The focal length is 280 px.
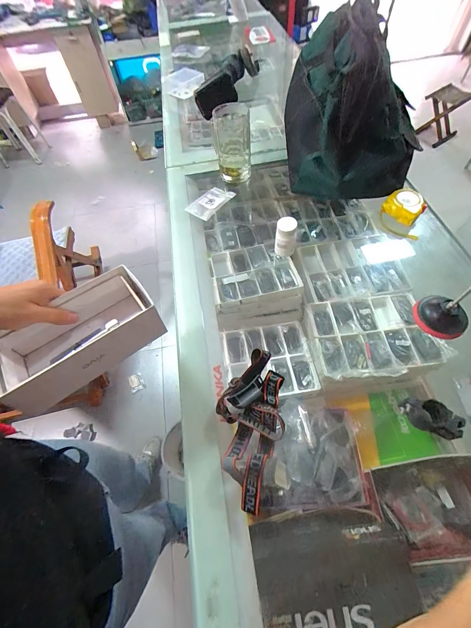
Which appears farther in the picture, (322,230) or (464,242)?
(464,242)

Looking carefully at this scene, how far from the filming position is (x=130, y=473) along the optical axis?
77.8cm

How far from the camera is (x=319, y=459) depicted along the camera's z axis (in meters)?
0.533

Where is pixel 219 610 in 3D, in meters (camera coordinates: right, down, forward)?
(-0.017, 0.309, 0.288)

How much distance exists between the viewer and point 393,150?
0.522 m

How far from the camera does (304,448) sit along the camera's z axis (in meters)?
0.549

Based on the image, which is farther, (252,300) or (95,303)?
(252,300)

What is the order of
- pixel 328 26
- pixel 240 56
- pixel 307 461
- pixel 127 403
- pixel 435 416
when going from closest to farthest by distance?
1. pixel 435 416
2. pixel 307 461
3. pixel 328 26
4. pixel 240 56
5. pixel 127 403

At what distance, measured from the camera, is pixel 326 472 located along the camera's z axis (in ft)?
1.719

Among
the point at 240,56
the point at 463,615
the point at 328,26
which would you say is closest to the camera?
the point at 463,615

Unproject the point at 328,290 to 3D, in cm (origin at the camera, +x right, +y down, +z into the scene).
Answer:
(22.6, -5.7, 66.8)

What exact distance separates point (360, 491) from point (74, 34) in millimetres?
2876

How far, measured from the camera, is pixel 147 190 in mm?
2123

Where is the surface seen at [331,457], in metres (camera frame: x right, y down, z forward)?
(0.186, 0.278, 0.536)

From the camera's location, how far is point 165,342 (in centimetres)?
142.2

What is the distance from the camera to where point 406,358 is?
554 millimetres

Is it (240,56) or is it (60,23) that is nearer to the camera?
(240,56)

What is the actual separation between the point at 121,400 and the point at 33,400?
3.578 feet

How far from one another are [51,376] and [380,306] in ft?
2.029

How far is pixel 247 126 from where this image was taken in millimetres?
588

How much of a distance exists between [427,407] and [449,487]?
0.354 metres

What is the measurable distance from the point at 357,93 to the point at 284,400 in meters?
0.577

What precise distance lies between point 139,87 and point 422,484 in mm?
2940
